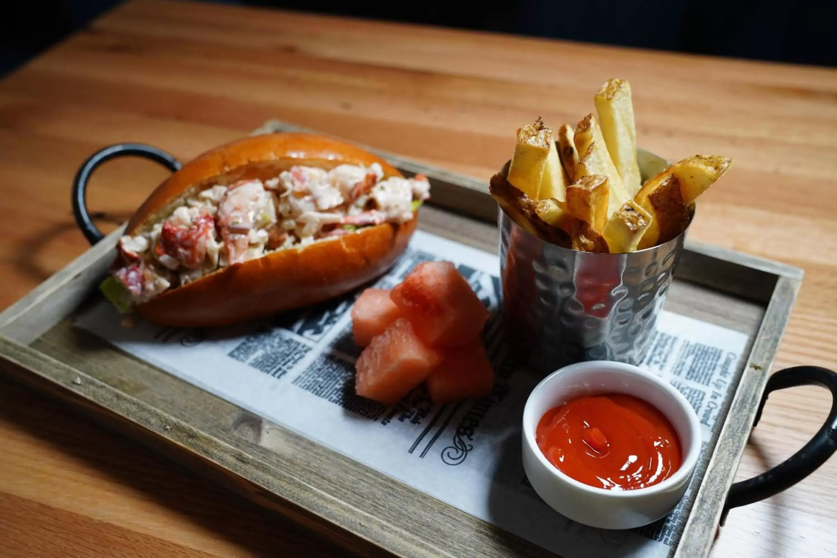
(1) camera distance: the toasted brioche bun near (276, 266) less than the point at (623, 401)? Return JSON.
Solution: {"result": false}
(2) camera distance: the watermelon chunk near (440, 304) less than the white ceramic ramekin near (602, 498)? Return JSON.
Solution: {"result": false}
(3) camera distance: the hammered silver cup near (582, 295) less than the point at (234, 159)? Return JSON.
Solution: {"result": true}
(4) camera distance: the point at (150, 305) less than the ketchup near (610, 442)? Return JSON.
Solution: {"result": false}
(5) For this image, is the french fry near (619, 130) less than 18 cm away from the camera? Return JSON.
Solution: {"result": false}
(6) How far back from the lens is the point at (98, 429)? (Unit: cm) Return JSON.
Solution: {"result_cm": 42.6}
